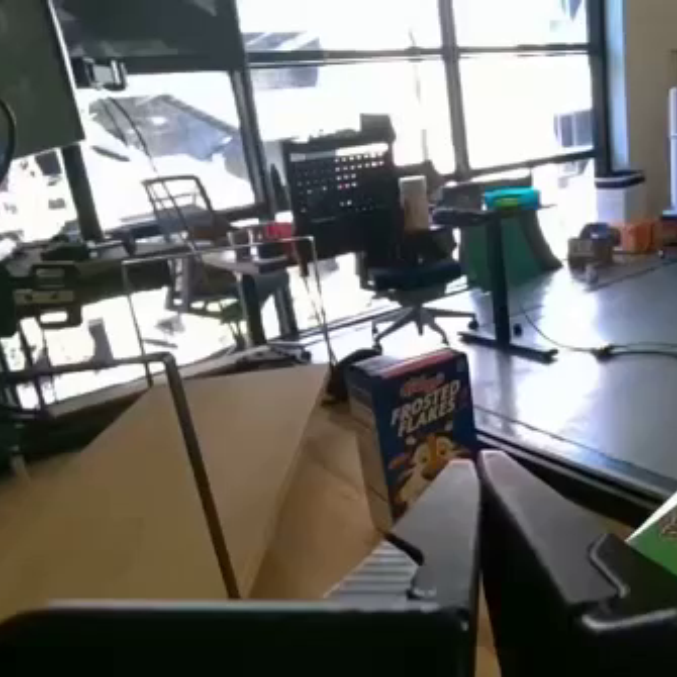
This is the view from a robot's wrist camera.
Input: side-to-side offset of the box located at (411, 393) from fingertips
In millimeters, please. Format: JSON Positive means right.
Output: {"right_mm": -14}
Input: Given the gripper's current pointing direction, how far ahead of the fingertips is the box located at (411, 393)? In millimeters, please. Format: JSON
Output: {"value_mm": 287}
